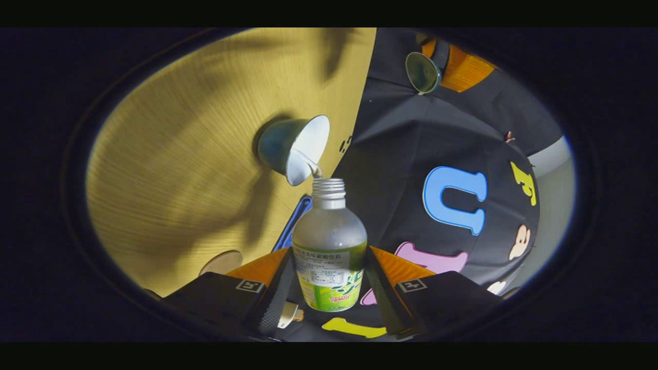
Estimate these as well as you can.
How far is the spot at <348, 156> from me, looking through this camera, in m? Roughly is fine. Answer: 0.63 m
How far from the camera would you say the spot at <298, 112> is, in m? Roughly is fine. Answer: 0.19 m
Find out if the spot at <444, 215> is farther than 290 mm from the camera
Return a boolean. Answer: true
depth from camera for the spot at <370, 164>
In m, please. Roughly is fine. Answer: 0.59 m
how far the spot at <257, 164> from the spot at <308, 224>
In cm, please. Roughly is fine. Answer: 11 cm
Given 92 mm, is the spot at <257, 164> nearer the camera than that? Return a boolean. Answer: false
